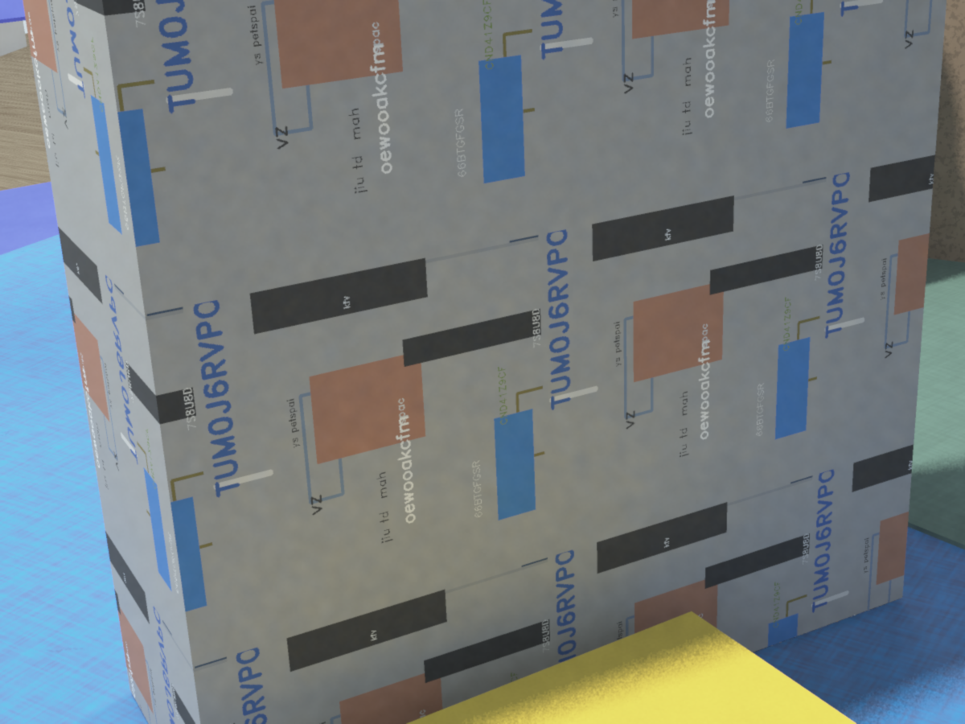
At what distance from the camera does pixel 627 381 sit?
29.2 centimetres

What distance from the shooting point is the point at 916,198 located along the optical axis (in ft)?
1.027

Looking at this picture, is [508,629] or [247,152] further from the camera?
[508,629]

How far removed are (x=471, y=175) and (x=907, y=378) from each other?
12.4cm

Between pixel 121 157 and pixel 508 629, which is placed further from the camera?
pixel 508 629

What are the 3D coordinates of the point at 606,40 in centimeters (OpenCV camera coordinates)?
(2.2, -5.7, 26.5)

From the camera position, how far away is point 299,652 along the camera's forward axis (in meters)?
0.275

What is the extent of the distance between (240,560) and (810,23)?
0.148 m

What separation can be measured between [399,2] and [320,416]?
0.073 meters

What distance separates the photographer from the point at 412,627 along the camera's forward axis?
0.937 feet

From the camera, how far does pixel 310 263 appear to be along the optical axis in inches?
9.88

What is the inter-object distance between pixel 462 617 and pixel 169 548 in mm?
62

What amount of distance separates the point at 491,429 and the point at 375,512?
2.7cm

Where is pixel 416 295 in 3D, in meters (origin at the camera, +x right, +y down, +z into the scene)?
(-0.012, -0.012, 0.263)

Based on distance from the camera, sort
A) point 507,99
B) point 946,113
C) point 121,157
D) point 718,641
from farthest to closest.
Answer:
point 946,113
point 718,641
point 507,99
point 121,157

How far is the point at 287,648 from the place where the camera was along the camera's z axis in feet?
0.897

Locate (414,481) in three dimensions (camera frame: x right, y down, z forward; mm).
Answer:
(-13, 22, 275)

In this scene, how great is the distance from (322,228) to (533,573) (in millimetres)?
87

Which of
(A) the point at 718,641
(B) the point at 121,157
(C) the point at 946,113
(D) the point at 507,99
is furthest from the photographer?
(C) the point at 946,113

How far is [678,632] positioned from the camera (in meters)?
0.294

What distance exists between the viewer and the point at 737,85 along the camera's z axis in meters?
0.282

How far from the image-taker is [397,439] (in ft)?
0.887

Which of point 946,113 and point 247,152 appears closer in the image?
point 247,152
